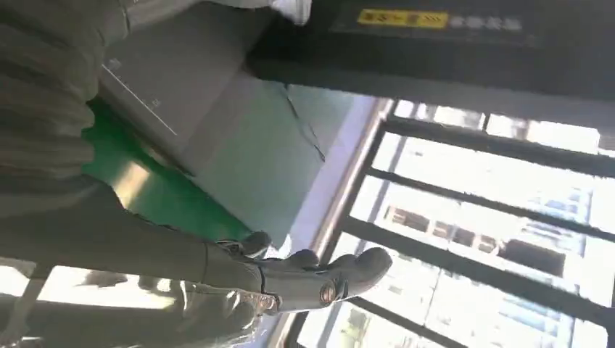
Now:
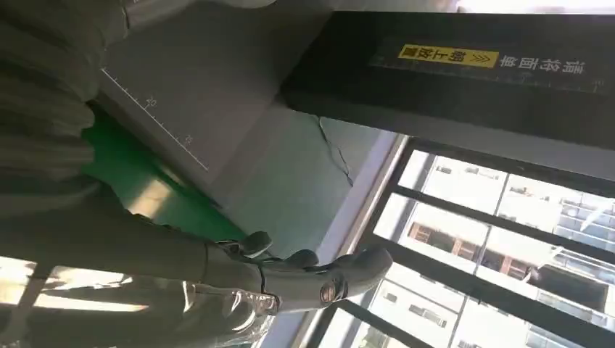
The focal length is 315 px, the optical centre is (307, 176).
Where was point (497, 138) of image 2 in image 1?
[448, 91]
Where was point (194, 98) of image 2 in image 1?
[159, 62]
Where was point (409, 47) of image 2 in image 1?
[367, 12]
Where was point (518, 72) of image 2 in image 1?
[467, 31]
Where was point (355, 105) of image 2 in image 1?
[319, 69]
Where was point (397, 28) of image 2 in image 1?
out of view
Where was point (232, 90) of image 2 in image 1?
[197, 57]
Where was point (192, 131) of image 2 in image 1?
[159, 95]
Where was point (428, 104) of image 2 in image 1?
[386, 63]
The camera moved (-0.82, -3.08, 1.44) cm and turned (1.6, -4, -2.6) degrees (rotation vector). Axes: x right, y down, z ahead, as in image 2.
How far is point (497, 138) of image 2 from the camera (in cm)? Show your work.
Same point in image 1: (448, 91)
Lens distortion: small
With the camera's turn undone = (448, 91) rotated by (-1.6, 4, 2.6) degrees = (478, 105)
Parallax in y = 105 − 138 = -33 px
Pixels from centre = 105 − 176 = -71 px
Depth = (focal length × move down − pixels from centre × move ahead) / parallax = (315 × (-3.08) − (-71) × 1.44) / (-33) = (-970.2 − (-102.24)) / (-33) = -867.96 / (-33) = 26.3 cm
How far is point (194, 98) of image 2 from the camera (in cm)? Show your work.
Same point in image 1: (159, 62)
Lens distortion: small
With the camera's turn undone = (159, 62) rotated by (-1.6, 4, 2.6) degrees = (191, 69)
Parallax in y = 69 − 98 = -29 px
Pixels from centre = 69 − 176 = -107 px
Depth = (focal length × move down − pixels from centre × move ahead) / parallax = (315 × (-3.08) − (-107) × 1.44) / (-29) = (-970.2 − (-154.08)) / (-29) = -816.12 / (-29) = 28.1 cm
